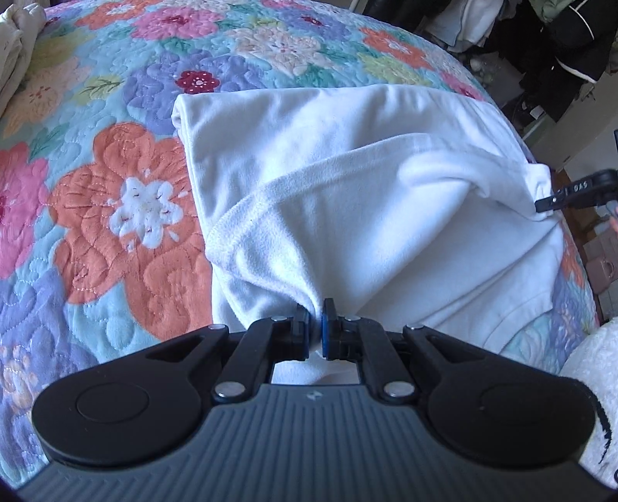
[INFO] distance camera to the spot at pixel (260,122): 0.220 m
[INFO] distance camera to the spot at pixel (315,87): 0.313 m
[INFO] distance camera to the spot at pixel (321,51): 0.373 m
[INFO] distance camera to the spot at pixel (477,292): 0.237 m
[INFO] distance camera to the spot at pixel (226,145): 0.198 m
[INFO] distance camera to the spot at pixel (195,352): 0.075 m
